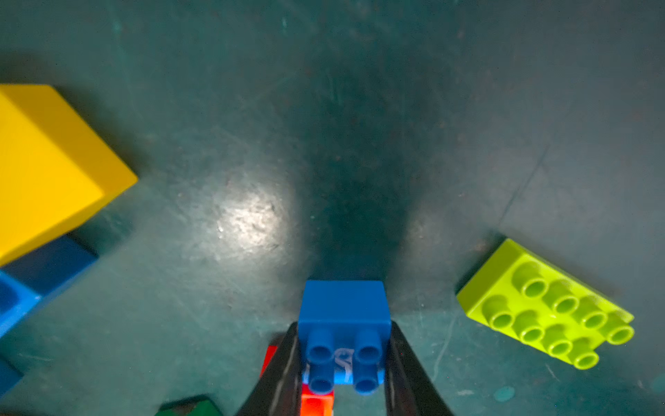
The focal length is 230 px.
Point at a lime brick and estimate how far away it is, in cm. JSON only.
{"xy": [520, 296], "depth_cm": 8.8}
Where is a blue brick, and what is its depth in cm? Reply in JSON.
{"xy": [345, 324], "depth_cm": 7.6}
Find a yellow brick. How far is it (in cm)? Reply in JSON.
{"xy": [63, 175], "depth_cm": 6.1}
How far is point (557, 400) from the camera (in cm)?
12.9
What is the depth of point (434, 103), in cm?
7.1
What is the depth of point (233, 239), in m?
0.087
